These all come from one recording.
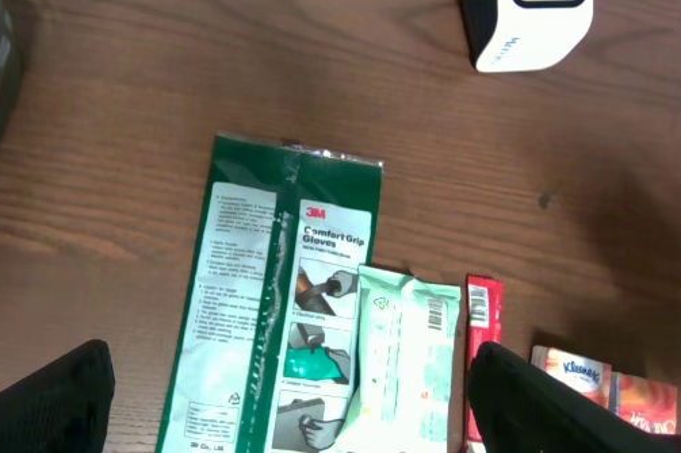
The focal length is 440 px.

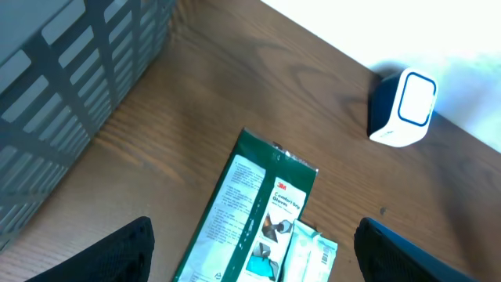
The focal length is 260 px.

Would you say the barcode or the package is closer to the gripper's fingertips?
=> The package
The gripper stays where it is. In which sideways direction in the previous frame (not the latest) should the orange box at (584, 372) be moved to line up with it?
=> Left
